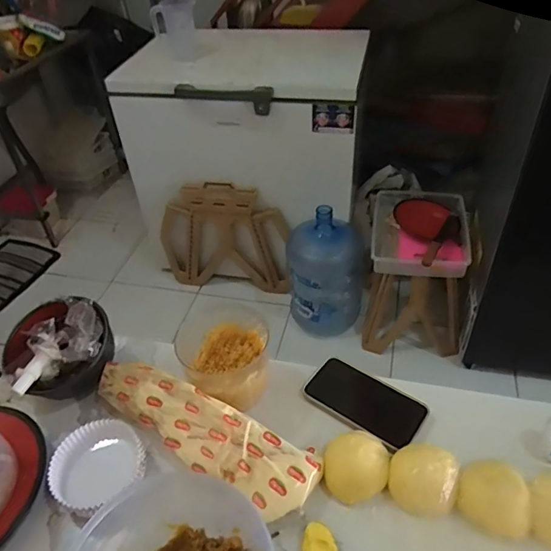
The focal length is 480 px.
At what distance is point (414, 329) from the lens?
1708 millimetres

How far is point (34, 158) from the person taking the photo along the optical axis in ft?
8.066

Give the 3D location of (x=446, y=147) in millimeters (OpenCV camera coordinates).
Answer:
(747, -556, 2094)

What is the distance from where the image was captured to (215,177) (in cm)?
173.5

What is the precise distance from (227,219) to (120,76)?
599 millimetres

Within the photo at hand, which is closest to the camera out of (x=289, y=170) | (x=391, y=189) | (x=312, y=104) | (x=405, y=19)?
(x=312, y=104)

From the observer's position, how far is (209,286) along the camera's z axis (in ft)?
6.713

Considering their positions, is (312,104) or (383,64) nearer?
(312,104)

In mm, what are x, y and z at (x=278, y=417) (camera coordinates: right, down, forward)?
(4, 183, 617)

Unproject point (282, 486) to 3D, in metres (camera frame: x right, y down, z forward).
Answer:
(0.007, 0.226, 0.514)

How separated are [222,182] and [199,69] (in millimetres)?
378

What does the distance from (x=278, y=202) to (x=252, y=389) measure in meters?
1.193

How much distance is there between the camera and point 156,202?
73.66 inches

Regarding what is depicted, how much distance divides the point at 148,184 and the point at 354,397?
1.438 meters

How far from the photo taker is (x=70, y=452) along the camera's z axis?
1.862 feet

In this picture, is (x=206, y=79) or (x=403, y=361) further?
(x=403, y=361)

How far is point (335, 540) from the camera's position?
0.505m

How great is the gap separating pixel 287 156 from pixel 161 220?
0.606 meters

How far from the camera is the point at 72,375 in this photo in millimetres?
637

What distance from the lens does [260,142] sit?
1.602 metres

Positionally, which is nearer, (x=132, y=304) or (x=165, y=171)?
(x=165, y=171)

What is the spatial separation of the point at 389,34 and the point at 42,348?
2.540 meters

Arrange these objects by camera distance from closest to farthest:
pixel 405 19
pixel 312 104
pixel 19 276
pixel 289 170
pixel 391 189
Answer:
pixel 312 104 < pixel 289 170 < pixel 391 189 < pixel 19 276 < pixel 405 19
